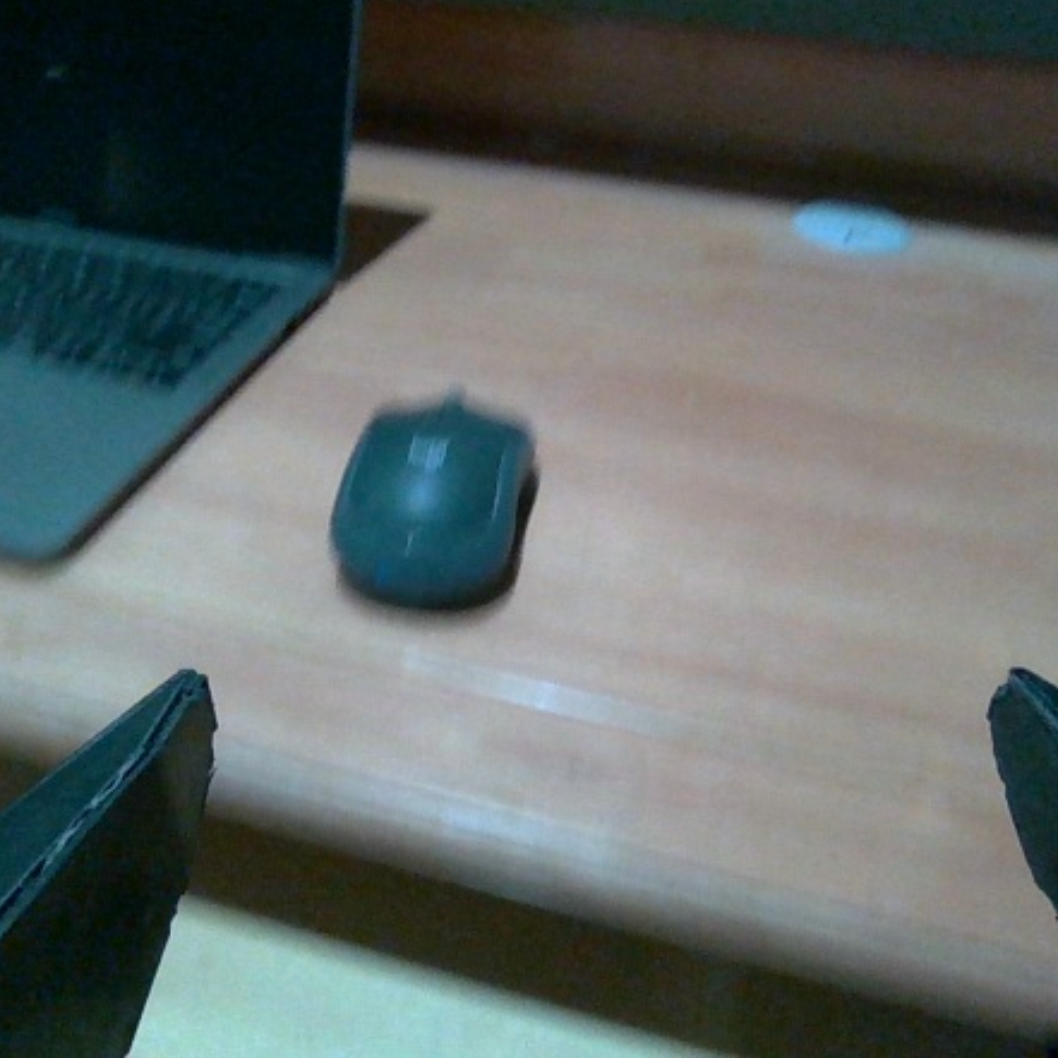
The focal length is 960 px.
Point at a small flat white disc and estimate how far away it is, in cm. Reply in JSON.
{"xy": [852, 226], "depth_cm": 60.8}
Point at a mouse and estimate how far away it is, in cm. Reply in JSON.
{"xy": [437, 509], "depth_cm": 29.1}
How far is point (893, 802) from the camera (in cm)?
24.5
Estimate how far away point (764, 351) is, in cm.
46.0
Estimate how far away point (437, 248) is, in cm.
54.7
